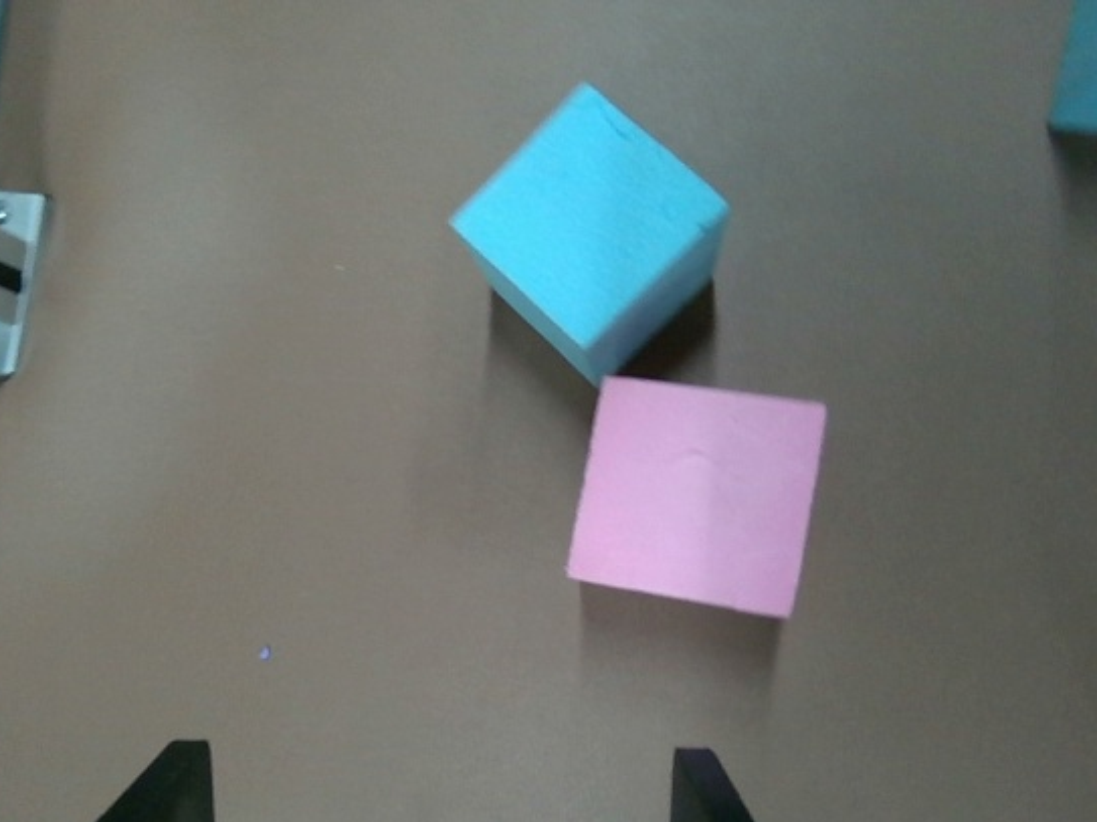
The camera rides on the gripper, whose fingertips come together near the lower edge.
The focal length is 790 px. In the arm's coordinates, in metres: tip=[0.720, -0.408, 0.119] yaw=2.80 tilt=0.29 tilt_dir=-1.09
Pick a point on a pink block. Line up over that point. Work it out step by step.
Pink block: at (700, 473)
Going straight down, the gripper lands at: (537, 698)
Error right in the picture ≈ 0.058 m
Error up in the picture ≈ 0.073 m
Picture right, in the arm's axes = (cos(yaw), sin(yaw)) = (cos(2.80), sin(2.80)) = (-0.942, 0.335)
Picture up, in the arm's axes = (-sin(yaw), cos(yaw)) = (-0.335, -0.942)
Move = error right · picture right + error up · picture up = 0.058 · (-0.942, 0.335) + 0.073 · (-0.335, -0.942) = (-0.079, -0.049) m
Goal = tip + move = (0.720, -0.408) + (-0.079, -0.049) = (0.641, -0.457) m
Length of the move = √((-0.079)² + (-0.049)²) = 0.093 m
Already lined up (within 0.02 m)? 0.093 ≥ 0.02, so no
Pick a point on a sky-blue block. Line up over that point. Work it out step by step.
Sky-blue block: at (592, 231)
Going straight down, the gripper lands at: (537, 698)
Error right in the picture ≈ 0.030 m
Error up in the picture ≈ 0.145 m
Picture right, in the arm's axes = (cos(yaw), sin(yaw)) = (cos(2.80), sin(2.80)) = (-0.942, 0.335)
Picture up, in the arm's axes = (-sin(yaw), cos(yaw)) = (-0.335, -0.942)
Move = error right · picture right + error up · picture up = 0.030 · (-0.942, 0.335) + 0.145 · (-0.335, -0.942) = (-0.077, -0.127) m
Goal = tip + move = (0.720, -0.408) + (-0.077, -0.127) = (0.643, -0.535) m
Length of the move = √((-0.077)² + (-0.127)²) = 0.149 m
Already lined up (within 0.02 m)? 0.149 ≥ 0.02, so no
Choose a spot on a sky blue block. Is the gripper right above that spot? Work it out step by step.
Sky blue block: at (1095, 85)
Going straight down, the gripper lands at: (537, 698)
Error right in the picture ≈ 0.186 m
Error up in the picture ≈ 0.194 m
Picture right, in the arm's axes = (cos(yaw), sin(yaw)) = (cos(2.80), sin(2.80)) = (-0.942, 0.335)
Picture up, in the arm's axes = (-sin(yaw), cos(yaw)) = (-0.335, -0.942)
Move = error right · picture right + error up · picture up = 0.186 · (-0.942, 0.335) + 0.194 · (-0.335, -0.942) = (-0.240, -0.120) m
Goal = tip + move = (0.720, -0.408) + (-0.240, -0.120) = (0.480, -0.528) m
Length of the move = √((-0.240)² + (-0.120)²) = 0.268 m
Lined up (within 0.02 m)? 0.268 ≥ 0.02, so no
